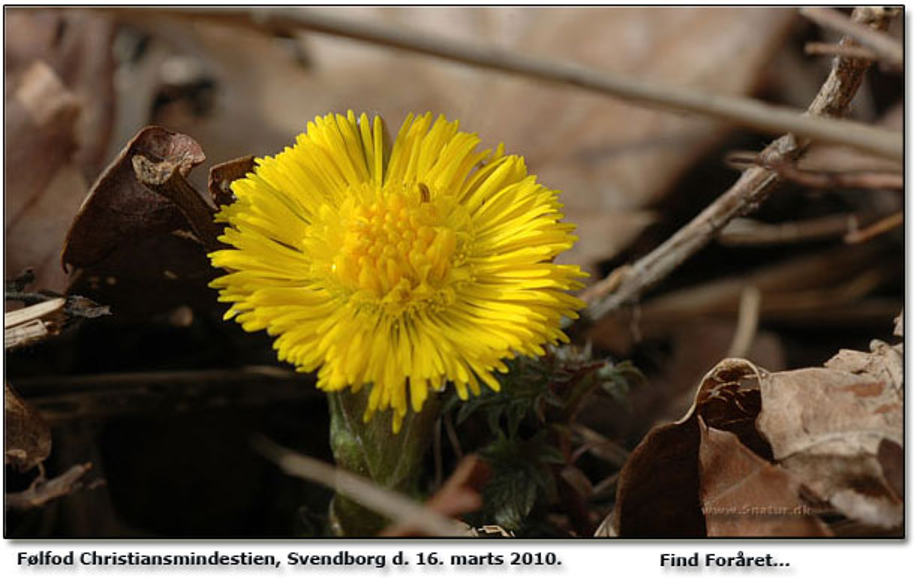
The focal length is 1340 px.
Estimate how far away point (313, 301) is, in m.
0.101
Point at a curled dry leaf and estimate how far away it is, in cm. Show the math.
Position in the image: (773, 452)
Edge pixels: (603, 524), (902, 414)
Size in pixels = √((902 - 603)² + (524 - 414)²) = 319 px
Physical size ≈ 2.4 cm
Distance from the camera = focal length · physical size / size in pixels = 1340 · 2.4 / 319 = 10.1 cm
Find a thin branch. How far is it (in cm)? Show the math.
Position in the image: (360, 490)
Edge pixels: (252, 442), (465, 535)
Size in pixels = √((465 - 252)² + (535 - 442)²) = 232 px
Physical size ≈ 1.6 cm
Distance from the camera = focal length · physical size / size in pixels = 1340 · 1.6 / 232 = 9.2 cm
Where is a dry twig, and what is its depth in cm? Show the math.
Position in the image: (737, 190)
Edge pixels: (594, 319), (887, 20)
Size in pixels = √((887 - 594)² + (319 - 20)²) = 419 px
Physical size ≈ 3.6 cm
Distance from the camera = focal length · physical size / size in pixels = 1340 · 3.6 / 419 = 11.5 cm
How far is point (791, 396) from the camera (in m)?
0.100
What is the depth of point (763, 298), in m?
0.147
